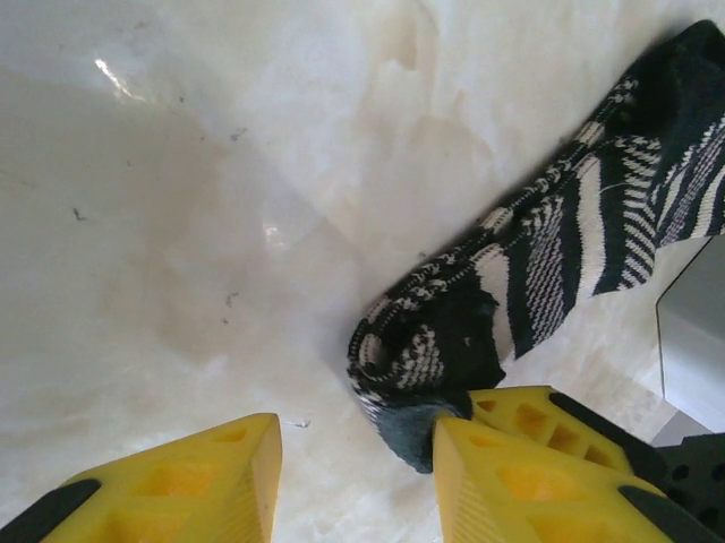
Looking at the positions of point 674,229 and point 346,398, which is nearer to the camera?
point 346,398

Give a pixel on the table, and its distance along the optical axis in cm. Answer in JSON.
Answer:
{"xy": [170, 226], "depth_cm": 8.5}

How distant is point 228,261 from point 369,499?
146 millimetres

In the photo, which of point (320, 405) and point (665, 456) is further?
point (665, 456)

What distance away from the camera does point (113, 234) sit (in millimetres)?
80

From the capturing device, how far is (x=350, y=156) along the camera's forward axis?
0.101m

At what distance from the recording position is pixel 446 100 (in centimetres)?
10.9

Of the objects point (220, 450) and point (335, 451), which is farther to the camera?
point (335, 451)

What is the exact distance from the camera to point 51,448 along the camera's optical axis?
3.69 inches

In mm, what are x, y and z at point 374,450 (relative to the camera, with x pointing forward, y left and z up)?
(175, -8, -69)

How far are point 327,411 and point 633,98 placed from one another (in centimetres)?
14.3

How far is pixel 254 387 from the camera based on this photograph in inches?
4.71

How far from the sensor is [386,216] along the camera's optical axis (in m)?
0.116

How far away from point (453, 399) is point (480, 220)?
5.8 cm

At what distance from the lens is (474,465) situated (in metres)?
0.069

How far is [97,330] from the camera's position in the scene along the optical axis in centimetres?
8.7

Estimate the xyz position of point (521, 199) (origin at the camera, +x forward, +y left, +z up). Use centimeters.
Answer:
(14.0, -5.2, 2.4)
